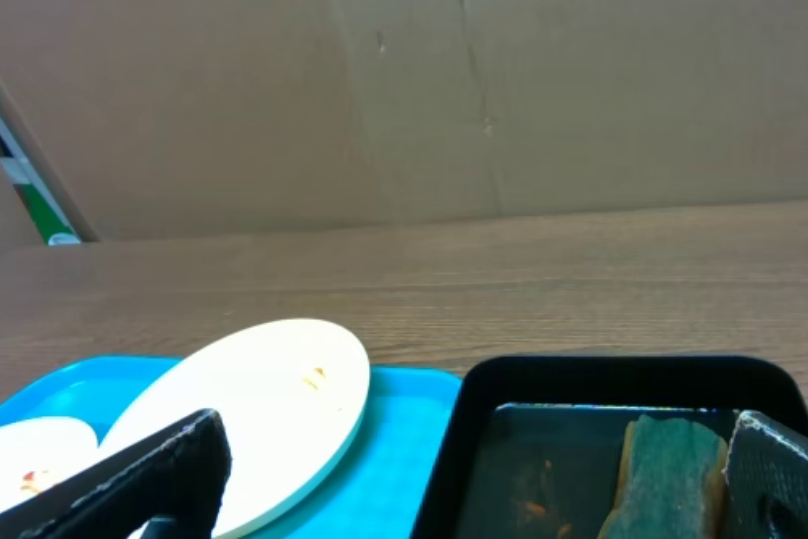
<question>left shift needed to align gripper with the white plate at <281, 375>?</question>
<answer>Yes.</answer>
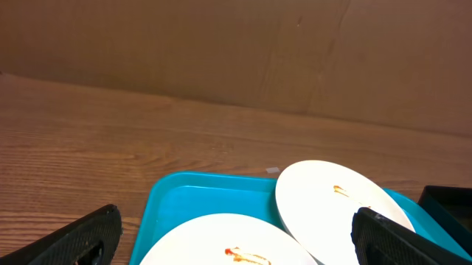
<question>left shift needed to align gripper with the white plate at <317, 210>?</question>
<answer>No.</answer>
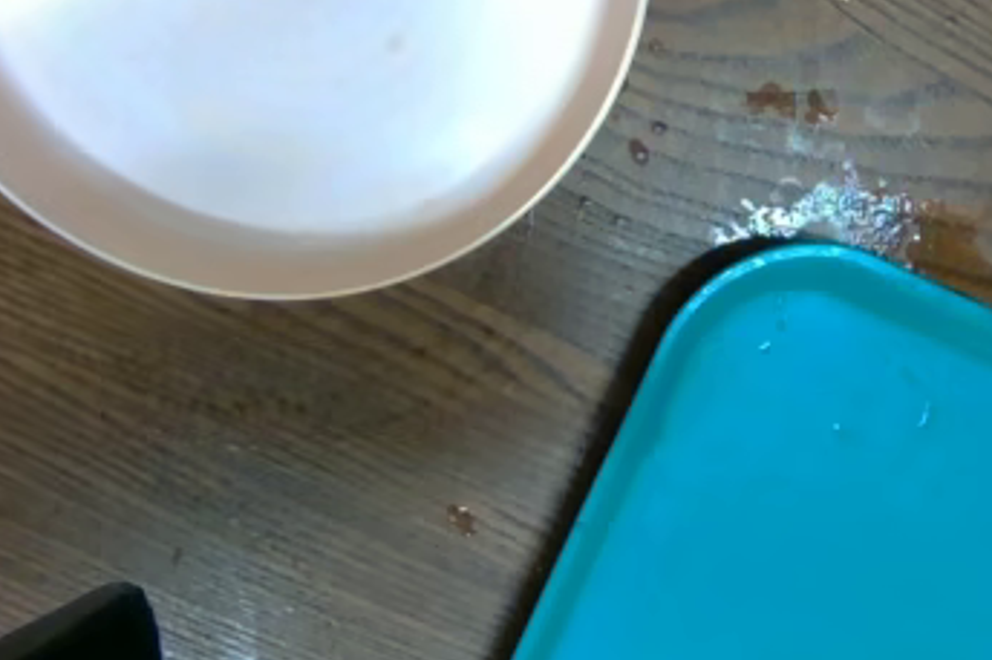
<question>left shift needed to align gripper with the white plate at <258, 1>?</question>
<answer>Yes.</answer>
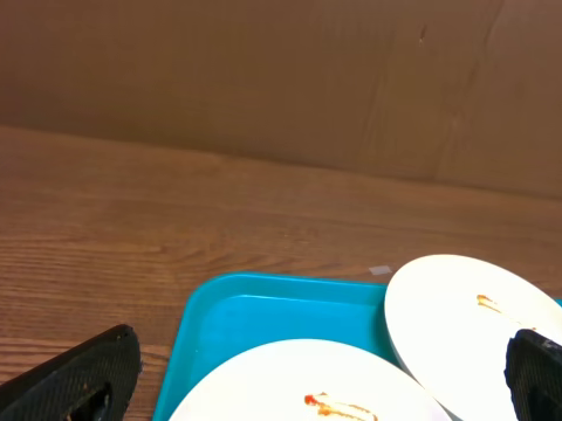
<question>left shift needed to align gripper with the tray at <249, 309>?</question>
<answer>Yes.</answer>
